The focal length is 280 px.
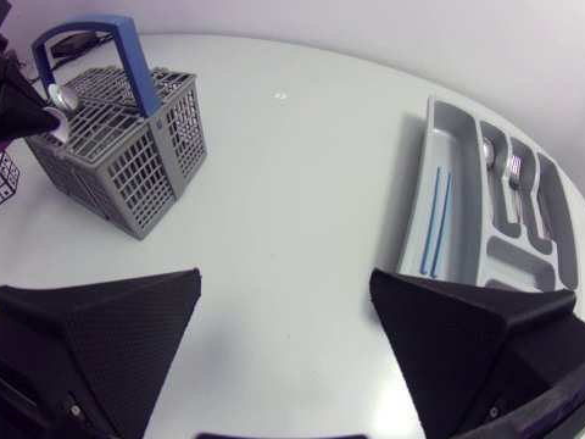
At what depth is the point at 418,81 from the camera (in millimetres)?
527

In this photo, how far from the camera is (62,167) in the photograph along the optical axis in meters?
0.21

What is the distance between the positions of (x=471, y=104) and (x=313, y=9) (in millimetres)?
427

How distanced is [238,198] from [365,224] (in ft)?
0.47

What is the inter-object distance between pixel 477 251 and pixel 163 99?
0.34m

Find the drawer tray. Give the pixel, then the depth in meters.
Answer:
(464, 195), 0.319 meters

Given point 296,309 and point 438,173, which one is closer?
point 296,309

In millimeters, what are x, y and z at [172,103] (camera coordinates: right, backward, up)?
(-113, -227, 108)

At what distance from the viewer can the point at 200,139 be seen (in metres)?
0.31

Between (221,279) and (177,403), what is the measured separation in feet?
0.41

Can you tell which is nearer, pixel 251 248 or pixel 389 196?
pixel 251 248

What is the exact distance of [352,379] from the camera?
206mm

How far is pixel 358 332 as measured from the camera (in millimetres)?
231

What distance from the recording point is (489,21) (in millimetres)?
361

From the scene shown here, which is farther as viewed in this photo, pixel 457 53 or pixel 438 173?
pixel 457 53

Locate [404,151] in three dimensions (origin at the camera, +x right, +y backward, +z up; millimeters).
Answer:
(163, -373, 97)

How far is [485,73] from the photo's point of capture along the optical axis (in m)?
0.46

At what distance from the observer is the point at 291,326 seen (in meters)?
0.23
